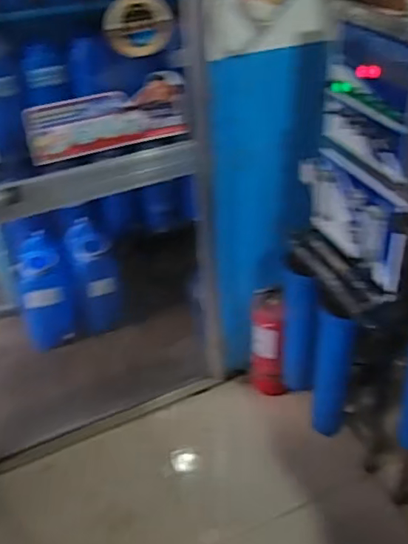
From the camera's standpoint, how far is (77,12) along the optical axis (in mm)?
1960

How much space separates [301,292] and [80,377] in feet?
3.316

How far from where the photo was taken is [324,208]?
1577mm

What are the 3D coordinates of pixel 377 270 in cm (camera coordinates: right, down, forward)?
(43.6, -0.5, 142.8)

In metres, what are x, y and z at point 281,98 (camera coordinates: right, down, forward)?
(0.219, -0.490, 1.564)

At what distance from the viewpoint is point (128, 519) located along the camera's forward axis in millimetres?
1888

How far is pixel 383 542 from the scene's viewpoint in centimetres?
170.6

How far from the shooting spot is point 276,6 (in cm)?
131.9

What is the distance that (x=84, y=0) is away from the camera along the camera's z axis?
192.8 cm

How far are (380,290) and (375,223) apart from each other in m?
0.172

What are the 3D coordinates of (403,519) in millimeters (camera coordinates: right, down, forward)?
(565, 690, 1675)

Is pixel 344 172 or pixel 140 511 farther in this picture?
pixel 140 511

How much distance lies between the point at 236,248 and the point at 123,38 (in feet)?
2.426

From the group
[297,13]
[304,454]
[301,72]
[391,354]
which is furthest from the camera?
[304,454]

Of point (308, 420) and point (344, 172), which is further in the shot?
point (308, 420)

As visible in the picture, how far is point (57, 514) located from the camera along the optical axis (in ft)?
6.112

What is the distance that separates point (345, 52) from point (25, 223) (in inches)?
56.13

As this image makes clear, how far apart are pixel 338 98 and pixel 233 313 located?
82.5 centimetres

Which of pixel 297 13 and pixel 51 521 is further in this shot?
pixel 51 521

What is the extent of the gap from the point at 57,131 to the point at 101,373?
3.745ft

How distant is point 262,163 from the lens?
1663mm

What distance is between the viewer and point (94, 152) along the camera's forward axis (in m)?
1.441

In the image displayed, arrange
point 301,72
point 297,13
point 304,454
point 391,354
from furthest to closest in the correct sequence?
1. point 304,454
2. point 391,354
3. point 301,72
4. point 297,13
